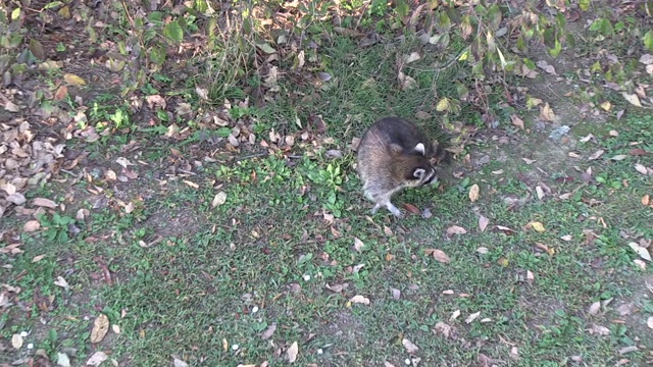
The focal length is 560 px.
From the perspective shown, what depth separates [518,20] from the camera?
406 cm

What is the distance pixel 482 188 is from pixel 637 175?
1263 mm

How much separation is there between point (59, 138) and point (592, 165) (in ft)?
14.4

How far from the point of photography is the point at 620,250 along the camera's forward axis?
13.1ft

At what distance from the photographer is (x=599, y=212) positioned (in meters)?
4.26

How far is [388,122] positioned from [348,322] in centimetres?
162

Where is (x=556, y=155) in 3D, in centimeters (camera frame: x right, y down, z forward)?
(194, -24, 470)

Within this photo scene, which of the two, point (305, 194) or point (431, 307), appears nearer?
point (431, 307)

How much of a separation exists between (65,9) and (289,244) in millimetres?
2637

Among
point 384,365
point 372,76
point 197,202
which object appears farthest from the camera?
point 372,76

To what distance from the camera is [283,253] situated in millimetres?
4020

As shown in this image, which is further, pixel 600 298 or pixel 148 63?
pixel 148 63

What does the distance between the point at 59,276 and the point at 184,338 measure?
99cm

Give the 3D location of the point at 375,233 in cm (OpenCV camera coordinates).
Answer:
(37, 38, 417)

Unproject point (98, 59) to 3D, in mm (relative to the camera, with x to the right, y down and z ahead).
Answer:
(-2096, -1140, 5133)

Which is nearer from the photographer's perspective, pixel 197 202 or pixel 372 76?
pixel 197 202

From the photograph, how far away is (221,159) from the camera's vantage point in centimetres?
461

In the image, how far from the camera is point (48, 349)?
3.41 m

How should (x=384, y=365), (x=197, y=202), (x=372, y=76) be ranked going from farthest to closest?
(x=372, y=76)
(x=197, y=202)
(x=384, y=365)

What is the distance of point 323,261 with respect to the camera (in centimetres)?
400

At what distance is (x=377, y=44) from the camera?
544 cm

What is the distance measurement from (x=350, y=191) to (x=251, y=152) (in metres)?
0.92

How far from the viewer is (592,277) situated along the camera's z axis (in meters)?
3.86
